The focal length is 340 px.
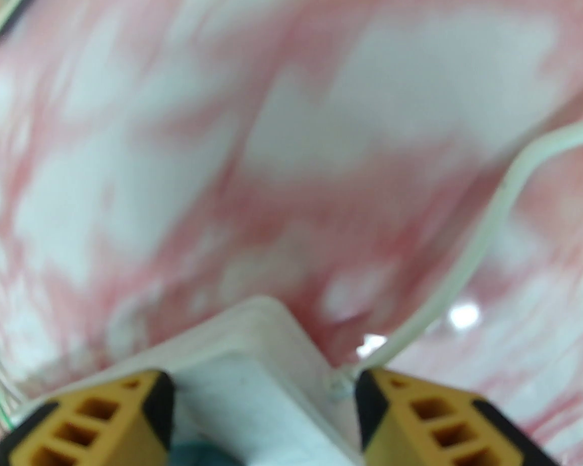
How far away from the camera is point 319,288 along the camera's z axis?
4.23 inches

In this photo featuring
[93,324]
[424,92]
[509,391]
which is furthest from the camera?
[93,324]

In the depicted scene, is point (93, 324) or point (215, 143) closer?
point (215, 143)

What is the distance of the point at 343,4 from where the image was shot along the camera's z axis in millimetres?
80

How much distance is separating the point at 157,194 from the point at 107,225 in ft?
0.095

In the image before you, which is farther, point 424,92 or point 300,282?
point 300,282

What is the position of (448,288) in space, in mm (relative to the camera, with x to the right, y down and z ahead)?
(51, 18, 99)

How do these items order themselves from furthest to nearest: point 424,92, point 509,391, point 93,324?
1. point 93,324
2. point 509,391
3. point 424,92

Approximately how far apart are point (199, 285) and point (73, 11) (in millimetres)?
128

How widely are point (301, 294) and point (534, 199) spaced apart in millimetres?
84

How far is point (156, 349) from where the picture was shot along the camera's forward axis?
0.415 feet

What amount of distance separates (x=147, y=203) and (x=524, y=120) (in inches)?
5.09

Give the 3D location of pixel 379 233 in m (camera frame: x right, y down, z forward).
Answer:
(0.026, 0.000, 0.098)

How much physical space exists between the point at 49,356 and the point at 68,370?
1.8cm

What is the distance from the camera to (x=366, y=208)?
9.7 cm

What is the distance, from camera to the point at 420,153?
8.9 cm

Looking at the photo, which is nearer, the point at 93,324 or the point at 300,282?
the point at 300,282

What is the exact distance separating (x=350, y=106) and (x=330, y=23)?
2.6cm

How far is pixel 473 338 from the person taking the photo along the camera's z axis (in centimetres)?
10.2

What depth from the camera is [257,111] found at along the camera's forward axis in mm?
94

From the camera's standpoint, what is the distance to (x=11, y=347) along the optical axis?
0.176 m

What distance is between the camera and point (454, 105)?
8.3cm

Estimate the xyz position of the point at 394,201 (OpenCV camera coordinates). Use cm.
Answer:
(3.0, -0.9, 9.5)
